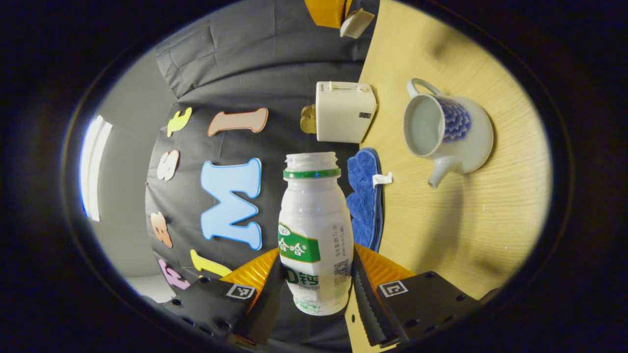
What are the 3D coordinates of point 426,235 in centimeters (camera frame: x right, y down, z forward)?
(17.2, 9.7, 18.2)

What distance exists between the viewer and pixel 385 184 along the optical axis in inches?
13.91

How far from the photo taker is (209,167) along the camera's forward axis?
1.932 feet

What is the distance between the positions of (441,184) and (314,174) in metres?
0.191

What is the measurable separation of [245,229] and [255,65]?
34.24 inches

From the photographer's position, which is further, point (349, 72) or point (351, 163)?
point (349, 72)

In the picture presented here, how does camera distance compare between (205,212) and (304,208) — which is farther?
(205,212)

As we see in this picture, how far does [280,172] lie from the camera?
1.895 feet

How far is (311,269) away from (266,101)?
767mm

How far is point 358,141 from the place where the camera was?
1.715 feet

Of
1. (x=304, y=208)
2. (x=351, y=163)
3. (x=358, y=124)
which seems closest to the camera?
(x=304, y=208)

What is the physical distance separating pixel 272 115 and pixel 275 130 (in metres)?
0.095

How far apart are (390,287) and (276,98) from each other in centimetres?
79.4

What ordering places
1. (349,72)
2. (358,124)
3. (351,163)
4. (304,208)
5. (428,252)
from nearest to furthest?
(304,208) → (428,252) → (358,124) → (351,163) → (349,72)

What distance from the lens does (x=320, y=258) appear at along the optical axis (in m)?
0.087

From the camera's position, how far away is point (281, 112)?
24.51 inches

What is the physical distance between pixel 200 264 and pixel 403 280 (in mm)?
905

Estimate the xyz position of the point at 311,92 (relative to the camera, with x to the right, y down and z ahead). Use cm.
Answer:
(-1.4, -46.6, 63.9)

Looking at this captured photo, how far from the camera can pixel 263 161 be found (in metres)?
0.587

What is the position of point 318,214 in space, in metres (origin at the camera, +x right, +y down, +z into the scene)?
(0.002, 0.024, 0.089)

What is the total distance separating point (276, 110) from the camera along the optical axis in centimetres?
62.5

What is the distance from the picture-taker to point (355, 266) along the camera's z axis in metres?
0.097

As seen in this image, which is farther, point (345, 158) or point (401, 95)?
point (345, 158)
